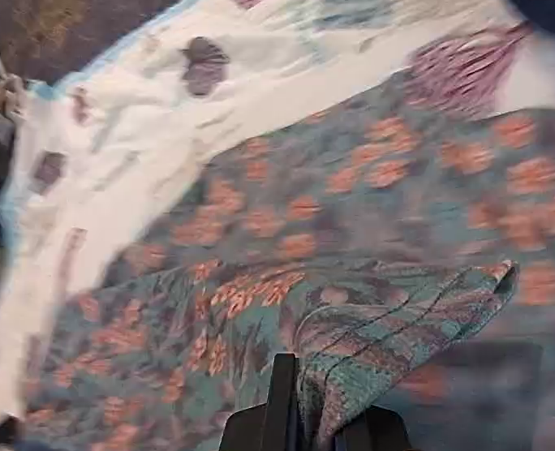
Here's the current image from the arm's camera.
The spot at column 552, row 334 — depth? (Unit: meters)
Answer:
Estimated at 0.139 m.
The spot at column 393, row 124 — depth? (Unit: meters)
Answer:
Estimated at 0.260 m.
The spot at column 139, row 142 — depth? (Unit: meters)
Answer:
Estimated at 0.750 m.
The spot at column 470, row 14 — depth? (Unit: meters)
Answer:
Estimated at 0.299 m.
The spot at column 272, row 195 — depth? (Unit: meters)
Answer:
Estimated at 0.292 m.
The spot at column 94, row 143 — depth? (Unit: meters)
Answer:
Estimated at 0.871 m.
